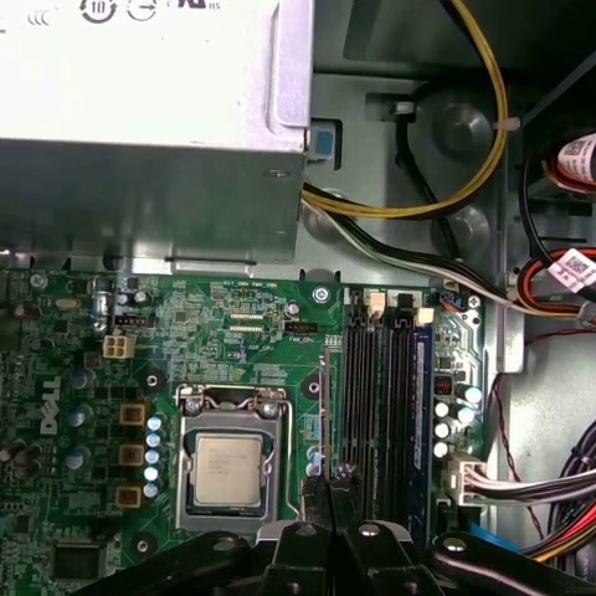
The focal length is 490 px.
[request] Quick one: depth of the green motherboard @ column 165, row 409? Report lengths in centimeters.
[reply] Close to 22.6 centimeters.
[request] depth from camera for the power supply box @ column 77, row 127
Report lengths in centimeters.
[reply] Depth: 9.1 centimeters.
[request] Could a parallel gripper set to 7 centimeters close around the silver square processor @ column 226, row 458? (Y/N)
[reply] Y
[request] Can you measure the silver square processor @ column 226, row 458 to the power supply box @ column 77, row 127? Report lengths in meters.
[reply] It comes to 0.165 meters.
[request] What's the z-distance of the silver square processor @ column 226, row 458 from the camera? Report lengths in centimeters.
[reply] That's 22.0 centimeters.
